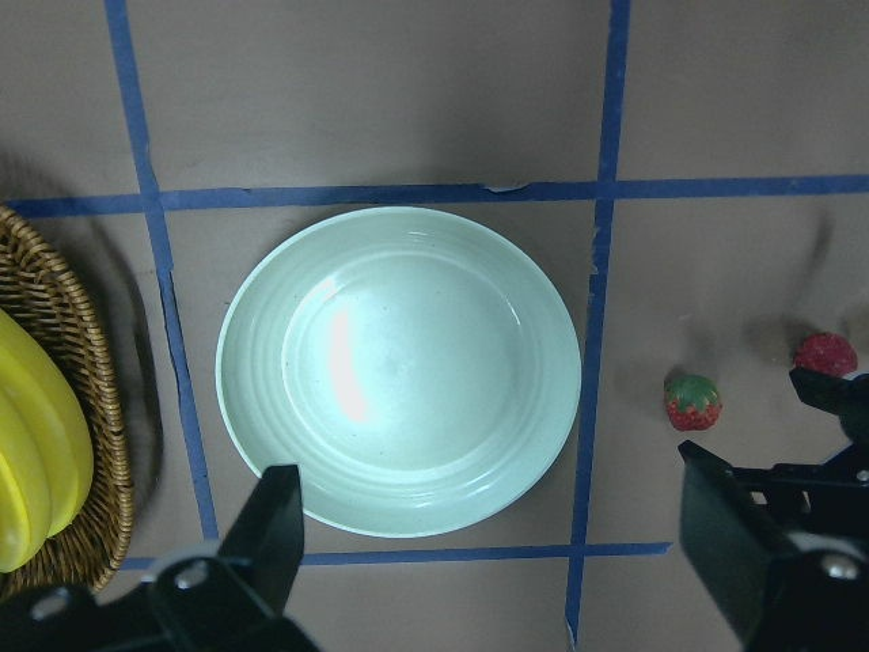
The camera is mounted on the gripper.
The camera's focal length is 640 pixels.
How far is the basket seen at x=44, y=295 laterally from where the fingertips are?
A. 23 centimeters to the left
B. 23 centimeters to the right
A
How far is the plate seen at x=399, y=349 laterally from where the fingertips are?
A. 4 centimeters to the left
B. 4 centimeters to the right
A
fingertips to the basket, forward component along the gripper's pointing direction only?
A. 11 centimeters
B. 4 centimeters
C. 18 centimeters
D. 7 centimeters
C
Work out how far the plate is from the camera's viewpoint.
A. 21 centimeters
B. 13 centimeters
C. 36 centimeters
D. 60 centimeters
C
Looking through the wrist camera, do I go up or down to face the basket head-on?
A. down
B. up
B
